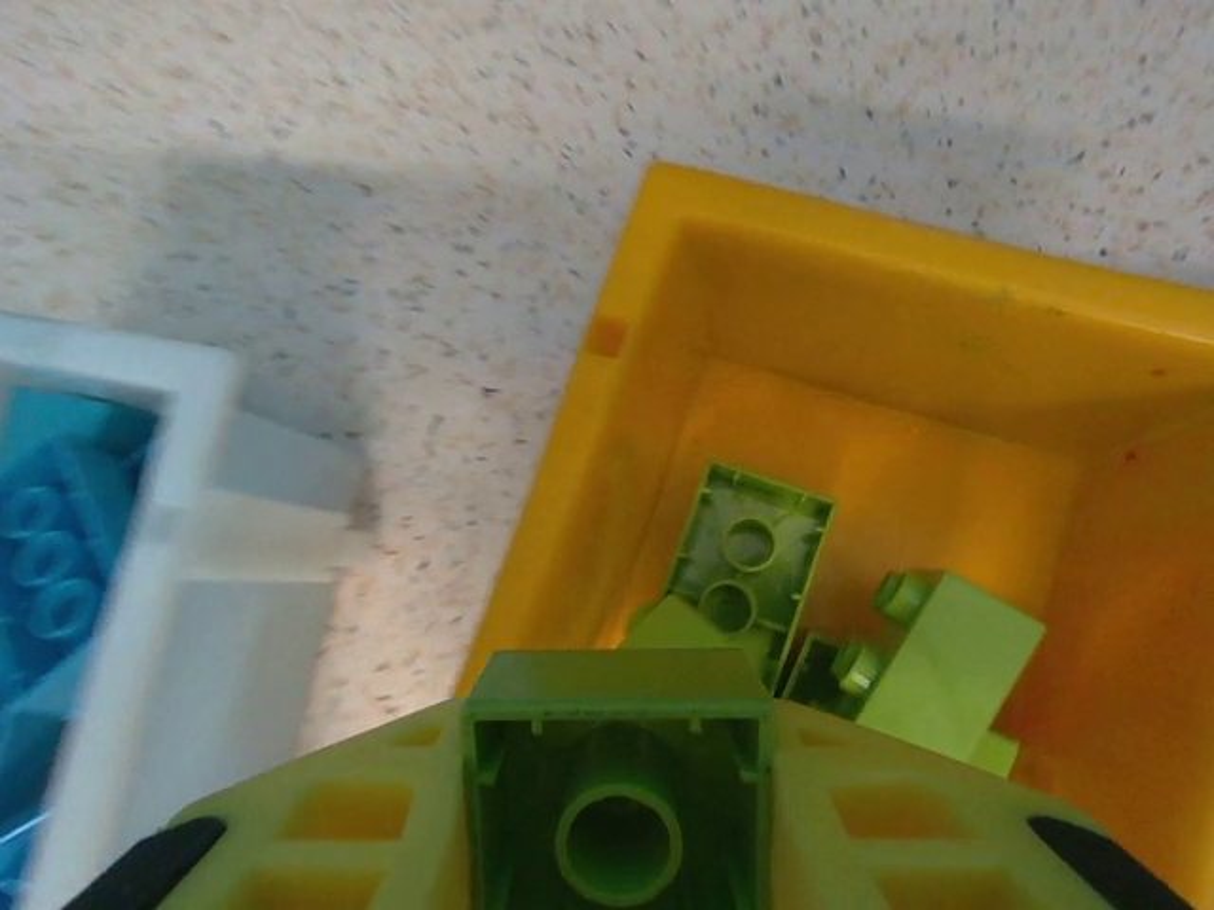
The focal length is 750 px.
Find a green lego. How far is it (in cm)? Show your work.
Pixel: (617, 766)
Endpoints: (467, 779), (769, 779)
Span in pixels = 769 - 467 = 302 px
Physical span ≈ 3.0 cm
Depth = focal length * physical span / span in pixels = 750 * 3.0 / 302 = 7.5 cm
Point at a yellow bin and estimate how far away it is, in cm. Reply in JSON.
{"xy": [996, 408], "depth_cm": 16.4}
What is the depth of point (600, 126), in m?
0.225
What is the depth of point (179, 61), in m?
0.258
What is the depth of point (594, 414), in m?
0.127
